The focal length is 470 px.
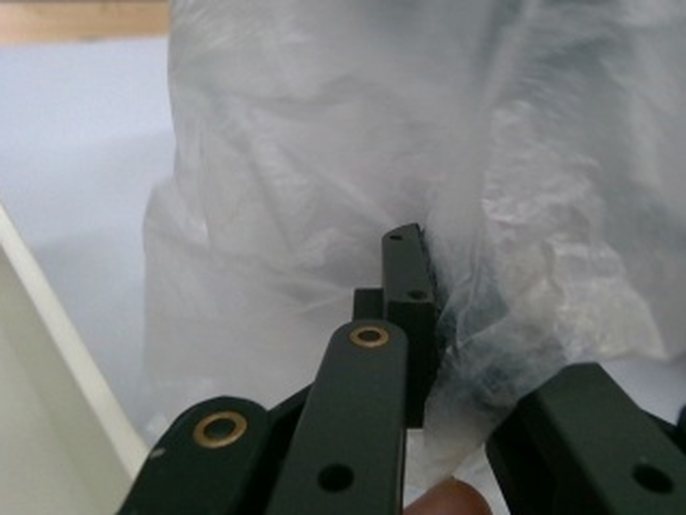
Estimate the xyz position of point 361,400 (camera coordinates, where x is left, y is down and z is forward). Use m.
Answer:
(-0.002, 0.018, 0.060)

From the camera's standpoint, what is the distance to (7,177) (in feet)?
0.777

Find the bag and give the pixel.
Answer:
(352,162)

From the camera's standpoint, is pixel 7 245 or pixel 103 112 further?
pixel 103 112

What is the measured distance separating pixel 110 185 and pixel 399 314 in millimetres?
216

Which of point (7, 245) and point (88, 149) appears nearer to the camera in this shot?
point (7, 245)

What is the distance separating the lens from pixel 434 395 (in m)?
0.080

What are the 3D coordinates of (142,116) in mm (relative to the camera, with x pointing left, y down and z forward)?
(121, -85, 291)

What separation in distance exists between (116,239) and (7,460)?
103mm

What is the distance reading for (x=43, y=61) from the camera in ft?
0.997

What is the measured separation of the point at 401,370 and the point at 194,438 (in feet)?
0.094

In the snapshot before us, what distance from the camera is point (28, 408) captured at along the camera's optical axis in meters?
0.167

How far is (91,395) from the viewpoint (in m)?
0.100

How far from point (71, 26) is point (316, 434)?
428mm

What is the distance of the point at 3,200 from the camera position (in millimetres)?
227

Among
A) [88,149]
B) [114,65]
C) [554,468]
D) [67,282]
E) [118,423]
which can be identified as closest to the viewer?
[554,468]

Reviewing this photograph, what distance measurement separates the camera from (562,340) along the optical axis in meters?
0.066

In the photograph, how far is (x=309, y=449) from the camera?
5.2 cm
